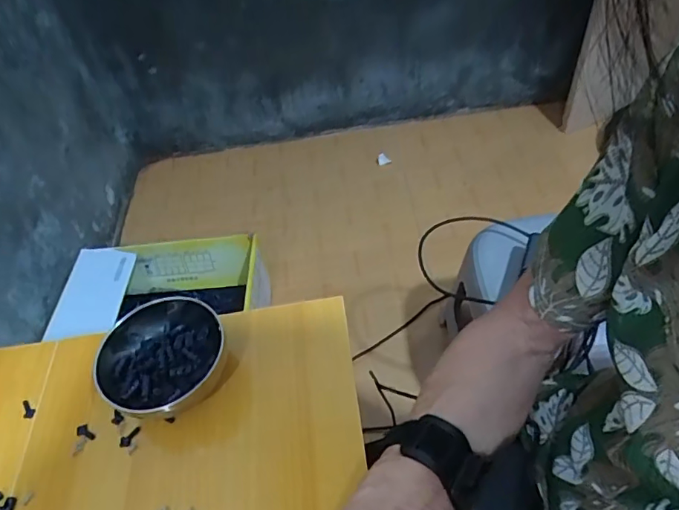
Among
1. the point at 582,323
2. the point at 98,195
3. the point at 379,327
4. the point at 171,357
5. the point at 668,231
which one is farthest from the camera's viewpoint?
the point at 98,195

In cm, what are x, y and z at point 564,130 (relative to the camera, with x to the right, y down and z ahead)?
(63.9, -35.4, 141.2)

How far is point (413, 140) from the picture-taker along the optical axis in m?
1.42

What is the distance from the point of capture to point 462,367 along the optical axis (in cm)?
37.8

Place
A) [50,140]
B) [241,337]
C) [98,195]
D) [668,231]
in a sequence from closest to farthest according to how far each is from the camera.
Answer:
[668,231] < [241,337] < [50,140] < [98,195]

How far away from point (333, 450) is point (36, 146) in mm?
1050

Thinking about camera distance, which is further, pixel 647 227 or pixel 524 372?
pixel 524 372

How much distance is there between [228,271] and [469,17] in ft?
2.82

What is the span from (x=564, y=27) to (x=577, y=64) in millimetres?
102

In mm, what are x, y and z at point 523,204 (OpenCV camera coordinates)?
(534, -148, 1443)

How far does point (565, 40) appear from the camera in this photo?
4.393 ft

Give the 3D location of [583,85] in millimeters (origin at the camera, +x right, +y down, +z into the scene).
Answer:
(665, -461, 1354)

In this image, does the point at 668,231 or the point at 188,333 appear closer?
the point at 668,231

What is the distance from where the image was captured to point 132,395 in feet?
1.36

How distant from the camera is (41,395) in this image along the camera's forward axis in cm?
47.4

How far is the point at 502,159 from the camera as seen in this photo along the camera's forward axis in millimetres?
1438

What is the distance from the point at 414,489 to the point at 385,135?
123.3cm

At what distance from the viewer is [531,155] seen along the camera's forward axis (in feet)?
4.70

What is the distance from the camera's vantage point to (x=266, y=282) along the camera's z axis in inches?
40.79

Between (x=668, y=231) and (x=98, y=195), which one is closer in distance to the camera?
(x=668, y=231)

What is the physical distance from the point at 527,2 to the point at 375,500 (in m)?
1.33

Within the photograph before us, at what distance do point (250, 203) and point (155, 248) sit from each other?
0.40m

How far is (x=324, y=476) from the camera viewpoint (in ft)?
1.29
